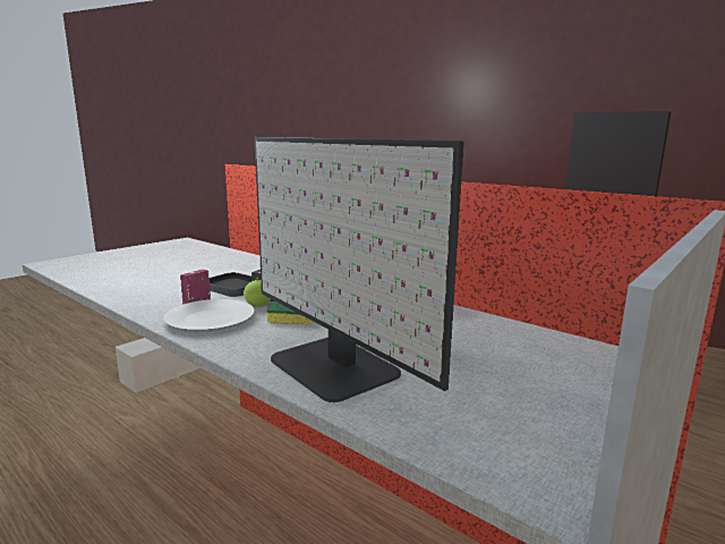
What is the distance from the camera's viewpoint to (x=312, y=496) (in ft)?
6.149

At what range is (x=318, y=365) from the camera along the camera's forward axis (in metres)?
0.920

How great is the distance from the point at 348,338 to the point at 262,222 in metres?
0.349

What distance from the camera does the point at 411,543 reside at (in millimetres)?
1665

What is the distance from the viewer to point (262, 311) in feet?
4.030

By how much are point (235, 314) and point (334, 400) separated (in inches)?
18.78

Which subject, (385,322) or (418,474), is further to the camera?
(385,322)

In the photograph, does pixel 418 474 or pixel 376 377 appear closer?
pixel 418 474

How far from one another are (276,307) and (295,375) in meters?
0.308

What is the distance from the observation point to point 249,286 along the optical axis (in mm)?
1234

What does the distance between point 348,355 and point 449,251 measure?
1.139ft

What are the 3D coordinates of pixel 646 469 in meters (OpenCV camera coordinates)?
(0.363, 0.253, 0.631)

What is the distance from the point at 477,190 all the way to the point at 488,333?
0.489 meters

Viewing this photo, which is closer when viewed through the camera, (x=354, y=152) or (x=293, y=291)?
(x=354, y=152)

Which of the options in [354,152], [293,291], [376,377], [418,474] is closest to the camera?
[418,474]

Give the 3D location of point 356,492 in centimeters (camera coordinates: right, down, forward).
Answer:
(-2.4, 84.9, 190.0)

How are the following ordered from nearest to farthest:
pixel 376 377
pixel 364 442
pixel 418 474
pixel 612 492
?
pixel 612 492 < pixel 418 474 < pixel 364 442 < pixel 376 377

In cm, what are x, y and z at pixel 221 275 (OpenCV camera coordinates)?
(-41.9, 1.2, 146.6)

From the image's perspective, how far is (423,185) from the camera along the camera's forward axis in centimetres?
67.0

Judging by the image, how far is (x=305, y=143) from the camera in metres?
0.881

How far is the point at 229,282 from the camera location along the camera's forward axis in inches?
57.04

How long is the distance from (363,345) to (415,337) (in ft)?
0.447

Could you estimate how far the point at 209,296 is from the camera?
1.295 metres
